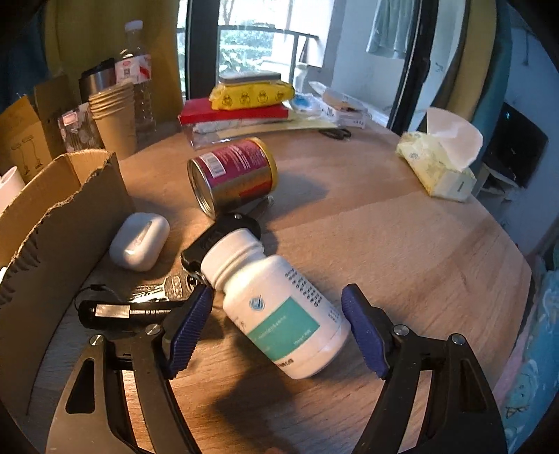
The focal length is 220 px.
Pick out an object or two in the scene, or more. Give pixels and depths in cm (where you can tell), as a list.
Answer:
- box wall [52,227]
- white pill bottle [280,307]: 8.7 cm
- tissue pack [440,164]: 22.1 cm
- black fob [214,238]
- white earbud case [140,241]: 13.6 cm
- tipped red can [234,175]: 15.6 cm

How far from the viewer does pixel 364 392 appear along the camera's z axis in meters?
0.095

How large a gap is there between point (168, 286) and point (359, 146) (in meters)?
0.335

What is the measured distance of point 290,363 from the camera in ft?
0.273

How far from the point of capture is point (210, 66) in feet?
1.248

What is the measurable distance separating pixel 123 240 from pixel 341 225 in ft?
0.609

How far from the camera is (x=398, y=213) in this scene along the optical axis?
0.210 m

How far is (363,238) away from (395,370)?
141mm

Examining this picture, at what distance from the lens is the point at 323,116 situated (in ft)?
1.193

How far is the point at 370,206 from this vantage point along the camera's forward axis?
0.214 meters

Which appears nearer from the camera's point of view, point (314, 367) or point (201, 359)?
point (314, 367)

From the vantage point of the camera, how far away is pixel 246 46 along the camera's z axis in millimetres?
1585

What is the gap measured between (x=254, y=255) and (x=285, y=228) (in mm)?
81

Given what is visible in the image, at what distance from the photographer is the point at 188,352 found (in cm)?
7.4

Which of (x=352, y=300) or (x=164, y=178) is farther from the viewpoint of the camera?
(x=164, y=178)

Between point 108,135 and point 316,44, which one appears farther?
point 316,44

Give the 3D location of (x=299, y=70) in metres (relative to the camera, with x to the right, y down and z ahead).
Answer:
(0.229, -1.570, 1.720)

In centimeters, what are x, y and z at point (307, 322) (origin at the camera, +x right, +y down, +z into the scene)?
(1.3, 4.0, 8.5)
